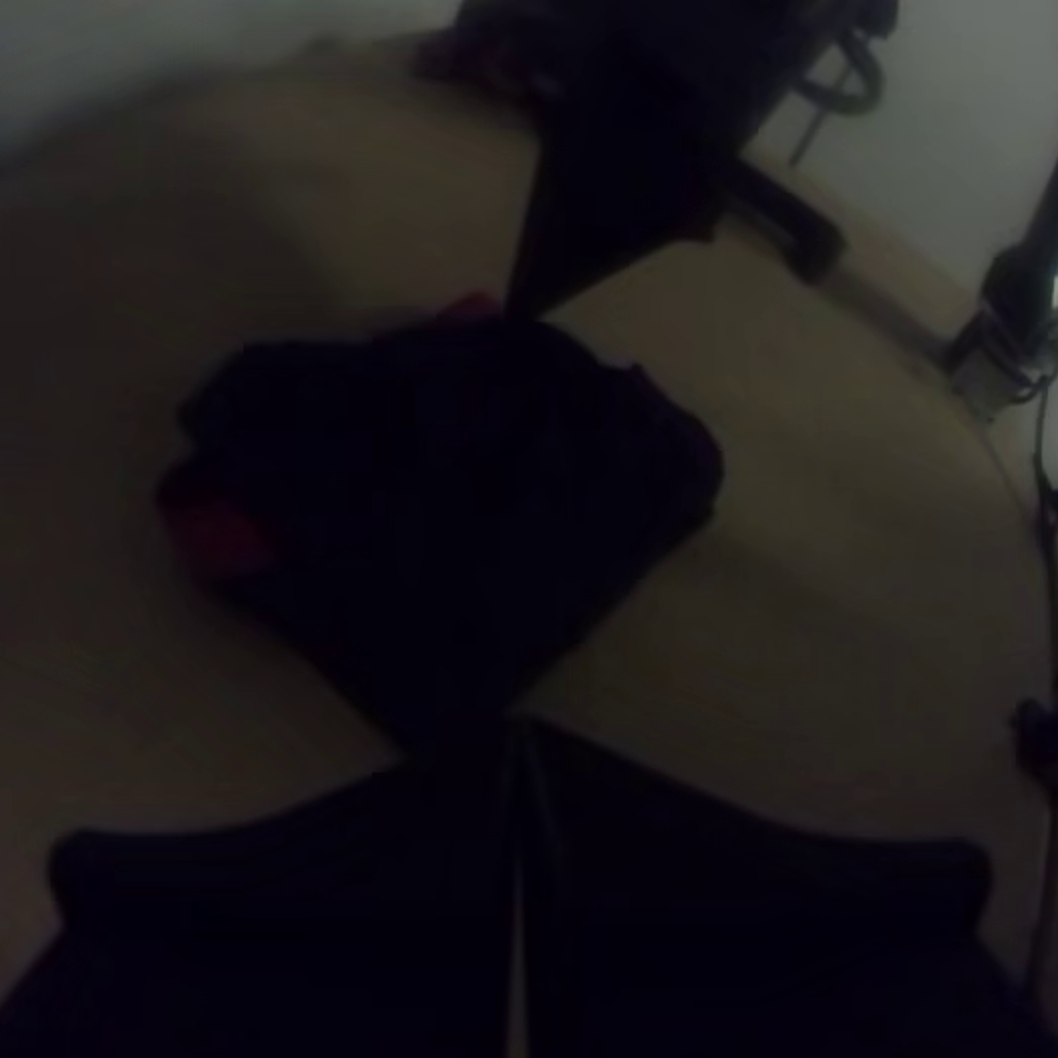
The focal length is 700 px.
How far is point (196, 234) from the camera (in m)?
0.331
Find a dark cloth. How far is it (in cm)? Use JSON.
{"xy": [475, 413], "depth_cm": 29.0}
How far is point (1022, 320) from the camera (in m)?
0.432
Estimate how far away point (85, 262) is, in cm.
29.9
